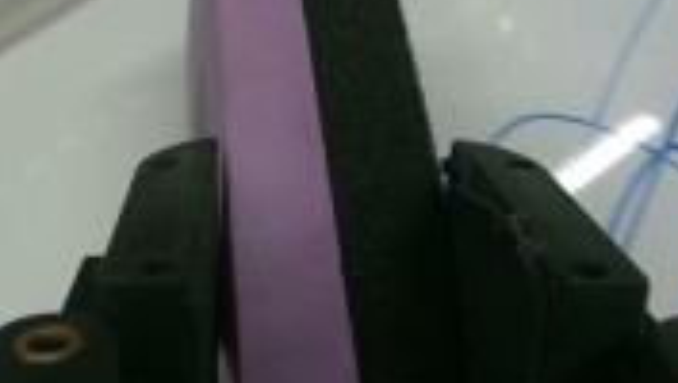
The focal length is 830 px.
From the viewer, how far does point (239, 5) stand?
10.4cm

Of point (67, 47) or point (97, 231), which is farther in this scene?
point (67, 47)

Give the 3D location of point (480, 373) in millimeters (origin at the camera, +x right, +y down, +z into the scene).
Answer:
(13, 18, 82)

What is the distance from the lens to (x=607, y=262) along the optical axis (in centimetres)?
7.6

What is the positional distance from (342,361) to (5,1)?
0.161m

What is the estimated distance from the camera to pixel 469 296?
3.41 inches

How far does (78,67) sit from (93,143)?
2.4 cm

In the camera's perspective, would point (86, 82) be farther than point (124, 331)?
Yes

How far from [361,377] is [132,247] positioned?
25mm

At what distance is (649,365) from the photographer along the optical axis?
0.232 ft

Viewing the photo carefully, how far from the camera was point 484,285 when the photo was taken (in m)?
0.083

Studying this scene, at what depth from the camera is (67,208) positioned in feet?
0.552

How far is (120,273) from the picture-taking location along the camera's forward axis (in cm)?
7.0

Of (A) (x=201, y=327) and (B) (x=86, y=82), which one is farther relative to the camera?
(B) (x=86, y=82)

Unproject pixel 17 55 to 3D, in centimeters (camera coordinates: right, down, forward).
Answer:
(-7.8, -3.3, 19.3)

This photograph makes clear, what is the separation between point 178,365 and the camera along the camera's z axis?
0.071 metres
